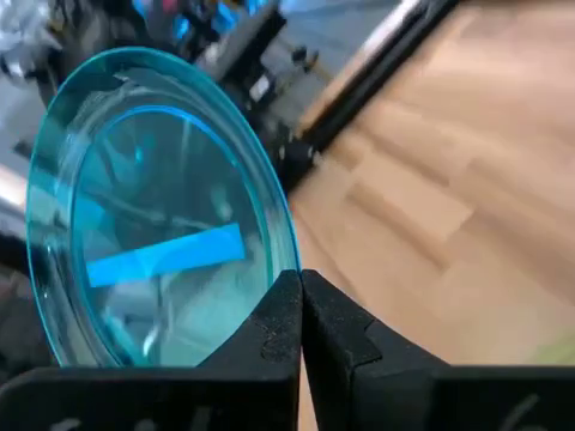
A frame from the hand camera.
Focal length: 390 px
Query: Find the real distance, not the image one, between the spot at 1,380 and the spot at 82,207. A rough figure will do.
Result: 683 mm
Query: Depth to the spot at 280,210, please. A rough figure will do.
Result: Looks like 128 mm.
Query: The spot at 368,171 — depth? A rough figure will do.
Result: The spot at 368,171 sits about 513 mm away.
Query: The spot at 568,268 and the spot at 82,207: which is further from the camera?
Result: The spot at 568,268 is further away.
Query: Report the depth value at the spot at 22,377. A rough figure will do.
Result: I'd estimate 33 mm.
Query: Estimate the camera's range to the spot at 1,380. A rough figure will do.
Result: Around 642 mm.
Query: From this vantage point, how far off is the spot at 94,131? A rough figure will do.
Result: 169 mm from the camera.
